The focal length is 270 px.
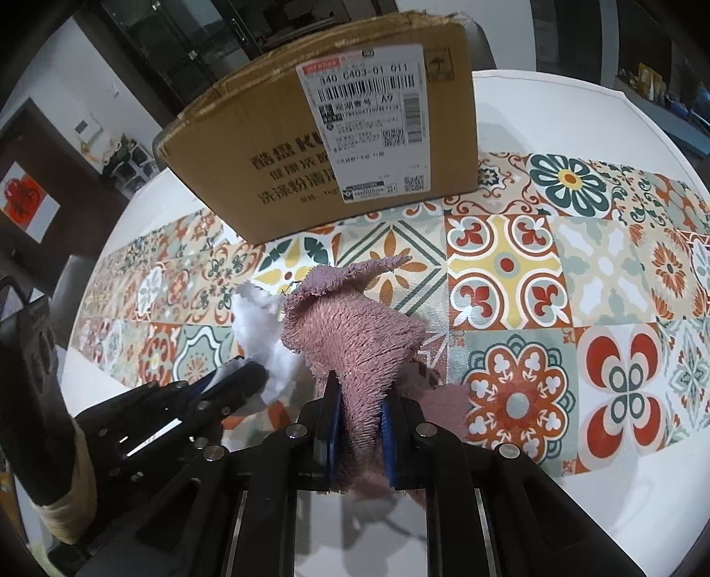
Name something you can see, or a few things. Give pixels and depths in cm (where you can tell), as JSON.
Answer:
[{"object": "tiled mat", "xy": [510, 275], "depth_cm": 17.2}, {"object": "pink towel", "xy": [355, 337], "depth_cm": 10.5}, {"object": "round white table", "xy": [621, 466]}]

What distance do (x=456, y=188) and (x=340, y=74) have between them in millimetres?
135

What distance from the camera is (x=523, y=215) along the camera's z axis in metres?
0.187

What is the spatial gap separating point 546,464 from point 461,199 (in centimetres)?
21.3

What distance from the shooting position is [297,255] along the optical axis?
0.243m

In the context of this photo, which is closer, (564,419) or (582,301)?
(564,419)

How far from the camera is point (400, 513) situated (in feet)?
0.432

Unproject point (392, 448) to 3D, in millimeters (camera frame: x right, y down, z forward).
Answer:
(10, 42, 73)

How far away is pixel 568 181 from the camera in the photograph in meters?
0.185

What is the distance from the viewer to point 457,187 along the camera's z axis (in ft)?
0.673

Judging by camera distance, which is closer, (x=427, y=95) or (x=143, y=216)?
(x=427, y=95)

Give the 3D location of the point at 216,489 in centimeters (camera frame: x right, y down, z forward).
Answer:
(-3.6, 4.6, 5.0)

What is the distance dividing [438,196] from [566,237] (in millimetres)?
115

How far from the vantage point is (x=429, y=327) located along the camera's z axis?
0.582 feet

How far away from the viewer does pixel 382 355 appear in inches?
3.91

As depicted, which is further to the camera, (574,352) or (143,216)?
(143,216)

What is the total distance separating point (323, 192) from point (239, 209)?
0.077 metres

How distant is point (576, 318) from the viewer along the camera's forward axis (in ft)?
0.472
